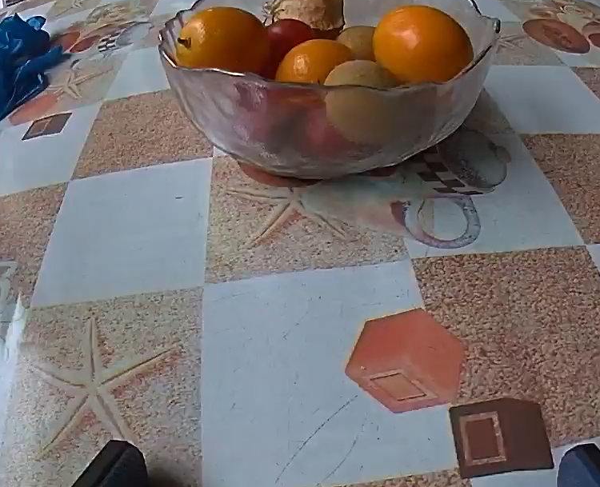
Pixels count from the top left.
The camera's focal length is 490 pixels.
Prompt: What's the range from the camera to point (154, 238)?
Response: Close to 164 mm.

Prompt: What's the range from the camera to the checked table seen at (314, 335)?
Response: Close to 133 mm.

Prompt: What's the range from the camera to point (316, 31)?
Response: Close to 194 mm.

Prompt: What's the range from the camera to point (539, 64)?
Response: Close to 236 mm.

